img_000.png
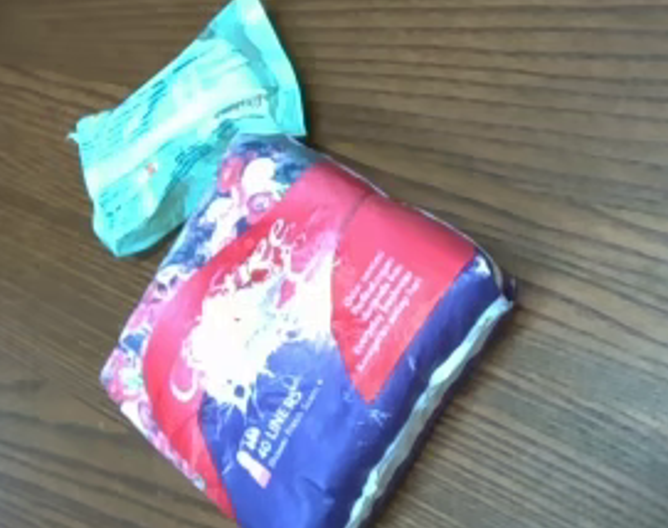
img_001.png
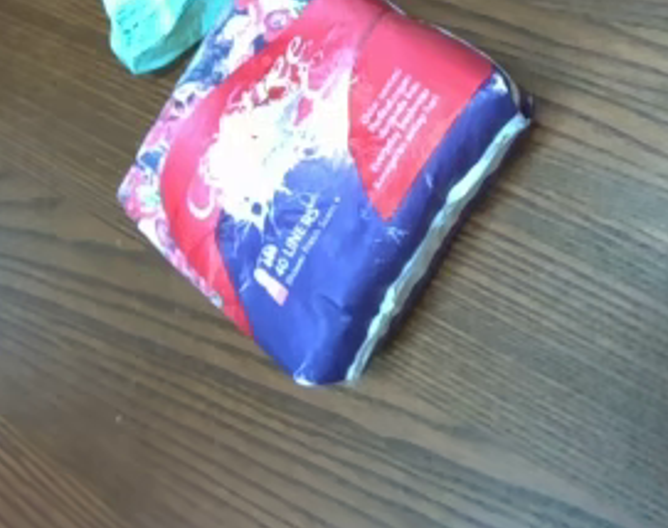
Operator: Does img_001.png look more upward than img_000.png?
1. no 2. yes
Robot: 1
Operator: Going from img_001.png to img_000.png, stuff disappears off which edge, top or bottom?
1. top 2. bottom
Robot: 2
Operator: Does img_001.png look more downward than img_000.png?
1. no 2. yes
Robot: 2
